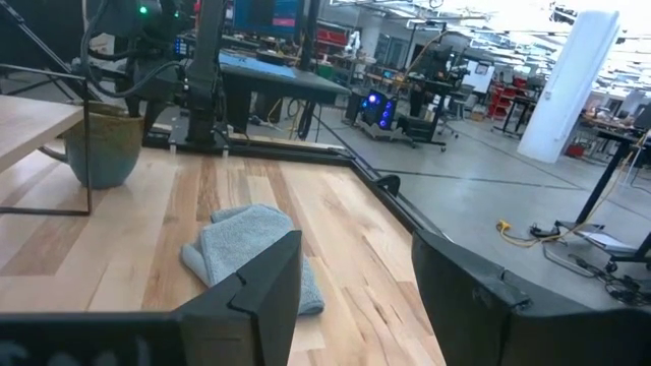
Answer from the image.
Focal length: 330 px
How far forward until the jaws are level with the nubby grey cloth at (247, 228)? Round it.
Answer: That'd be 29 cm.
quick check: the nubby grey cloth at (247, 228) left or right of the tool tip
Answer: That's left.
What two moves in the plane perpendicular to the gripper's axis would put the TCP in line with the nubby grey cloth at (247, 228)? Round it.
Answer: You'd move 11 cm left and 15 cm down.
